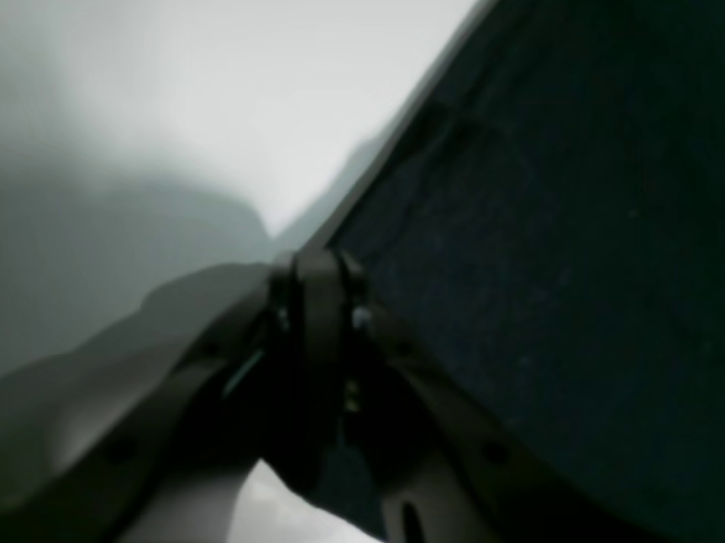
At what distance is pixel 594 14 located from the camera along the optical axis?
0.174 m

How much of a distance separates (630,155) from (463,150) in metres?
0.068

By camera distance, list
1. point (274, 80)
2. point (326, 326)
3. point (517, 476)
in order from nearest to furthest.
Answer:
1. point (517, 476)
2. point (326, 326)
3. point (274, 80)

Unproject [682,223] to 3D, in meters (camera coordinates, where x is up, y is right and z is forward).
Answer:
(0.016, 0.110, 0.171)

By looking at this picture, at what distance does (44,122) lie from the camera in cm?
11.9

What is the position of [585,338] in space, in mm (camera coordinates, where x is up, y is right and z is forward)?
(-23, 74, 162)

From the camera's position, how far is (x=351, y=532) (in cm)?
13.6

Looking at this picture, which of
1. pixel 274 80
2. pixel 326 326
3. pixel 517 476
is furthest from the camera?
pixel 274 80

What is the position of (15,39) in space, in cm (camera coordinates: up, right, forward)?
(6.5, -9.7, 11.8)

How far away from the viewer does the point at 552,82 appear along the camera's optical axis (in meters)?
0.168

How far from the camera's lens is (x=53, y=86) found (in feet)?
0.394

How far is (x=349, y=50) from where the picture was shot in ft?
0.476

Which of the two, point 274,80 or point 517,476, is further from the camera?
point 274,80

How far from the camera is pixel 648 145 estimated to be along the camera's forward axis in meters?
0.181

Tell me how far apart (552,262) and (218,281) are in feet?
0.356

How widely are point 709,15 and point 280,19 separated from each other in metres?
0.165

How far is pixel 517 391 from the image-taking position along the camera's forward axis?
15.3 cm

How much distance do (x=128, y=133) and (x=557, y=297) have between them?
0.143 meters

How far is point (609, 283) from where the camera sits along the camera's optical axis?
165 millimetres

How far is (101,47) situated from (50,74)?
1.6 centimetres

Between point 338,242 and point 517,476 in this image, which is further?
point 338,242

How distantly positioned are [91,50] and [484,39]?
0.405ft

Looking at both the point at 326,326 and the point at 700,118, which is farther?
the point at 700,118
